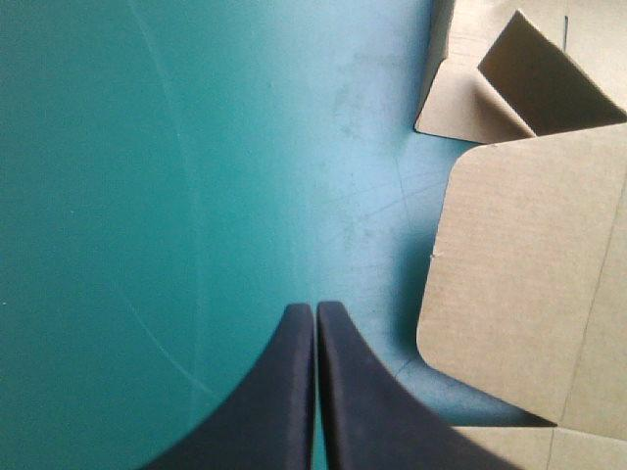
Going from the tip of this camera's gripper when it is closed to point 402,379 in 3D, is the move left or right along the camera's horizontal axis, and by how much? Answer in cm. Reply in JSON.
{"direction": "right", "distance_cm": 5.9}

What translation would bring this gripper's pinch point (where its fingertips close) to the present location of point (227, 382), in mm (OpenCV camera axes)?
(-55, 81, 200)

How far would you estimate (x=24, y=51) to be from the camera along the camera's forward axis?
1.238ft

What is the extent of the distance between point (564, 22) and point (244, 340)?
33.3 cm

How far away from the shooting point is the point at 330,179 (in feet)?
1.14

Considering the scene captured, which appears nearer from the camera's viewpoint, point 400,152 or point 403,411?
point 403,411

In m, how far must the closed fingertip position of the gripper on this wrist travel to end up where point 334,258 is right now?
0.22

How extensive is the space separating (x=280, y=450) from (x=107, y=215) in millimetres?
319

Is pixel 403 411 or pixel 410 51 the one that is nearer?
pixel 403 411

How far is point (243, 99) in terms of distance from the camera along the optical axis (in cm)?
36.3

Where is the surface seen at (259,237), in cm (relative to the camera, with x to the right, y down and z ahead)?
(-3.6, 1.9, 34.1)

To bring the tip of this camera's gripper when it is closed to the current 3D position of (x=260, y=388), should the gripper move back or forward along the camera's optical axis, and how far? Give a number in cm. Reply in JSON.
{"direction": "back", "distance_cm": 4.0}

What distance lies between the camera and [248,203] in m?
0.35

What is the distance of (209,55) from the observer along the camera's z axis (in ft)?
1.22

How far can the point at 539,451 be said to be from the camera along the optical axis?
1.009 ft

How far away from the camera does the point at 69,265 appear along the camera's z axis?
34.0 cm

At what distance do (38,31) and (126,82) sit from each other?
0.09 metres

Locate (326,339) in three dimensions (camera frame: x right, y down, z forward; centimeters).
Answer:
(0.3, 2.6, 9.6)

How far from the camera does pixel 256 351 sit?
324 mm

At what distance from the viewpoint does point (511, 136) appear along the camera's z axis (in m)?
0.35

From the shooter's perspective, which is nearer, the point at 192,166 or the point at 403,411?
the point at 403,411

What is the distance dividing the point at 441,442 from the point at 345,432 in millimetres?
13

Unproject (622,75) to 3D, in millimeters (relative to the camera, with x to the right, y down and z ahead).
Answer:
(230, -100, 361)

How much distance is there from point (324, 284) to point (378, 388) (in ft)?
0.84

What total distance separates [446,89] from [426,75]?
0.73 inches
